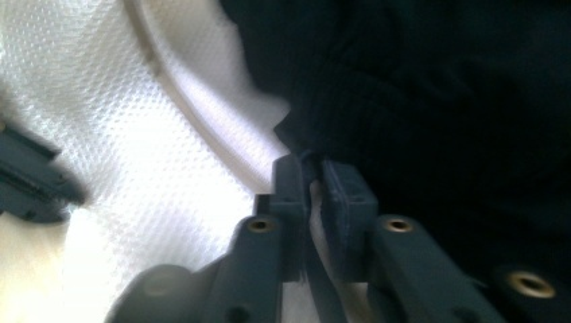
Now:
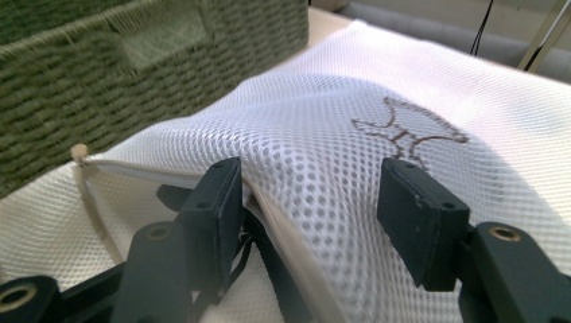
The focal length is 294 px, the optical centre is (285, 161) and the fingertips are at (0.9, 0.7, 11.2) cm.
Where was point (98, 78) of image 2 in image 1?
out of view
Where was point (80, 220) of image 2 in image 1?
[122, 37]
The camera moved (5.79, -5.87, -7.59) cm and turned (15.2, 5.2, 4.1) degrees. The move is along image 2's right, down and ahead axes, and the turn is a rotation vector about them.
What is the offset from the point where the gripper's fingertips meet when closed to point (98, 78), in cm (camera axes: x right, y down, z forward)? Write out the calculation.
Match in image 1: out of view, so can't triangulate
Depth ≈ 24.9 cm
Right of the camera = (x − centre x) × depth / focal length = (98 − 285) × 24.9 / 294 = -15.8 cm
Down from the camera = (y − centre y) × depth / focal length = (78 − 161) × 24.9 / 294 = -7.0 cm
From the fingertips = (right, down, depth) − fingertips = (-15.8, -7.0, 24.9) − (0.9, 0.7, 11.2) = (-16.7, -7.7, 13.7) cm
Between the fingers? no
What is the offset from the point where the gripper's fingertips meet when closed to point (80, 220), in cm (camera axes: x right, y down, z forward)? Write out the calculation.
Match in image 1: (122, 37)
Lens distortion: small
With the camera's turn undone = (122, 37) rotated by (-15.2, -5.2, -4.1) degrees = (92, 130)
Parallax in y = 130 − 220 = -90 px
Pixels from centre = 130 − 161 = -31 px
Depth = (focal length × move down − pixels from centre × move ahead) / parallax = (294 × (-5.87) − (-31) × (-7.59)) / (-90) = (-1725.78 − 235.29) / (-90) = -1961.07 / (-90) = 21.8 cm
Right of the camera ≈ -15.4 cm
Down from the camera ≈ 4.4 cm
From the fingertips = (right, down, depth) − fingertips = (-15.4, 4.4, 21.8) − (0.9, 0.7, 11.2) = (-16.3, 3.7, 10.6) cm
Between the fingers? no
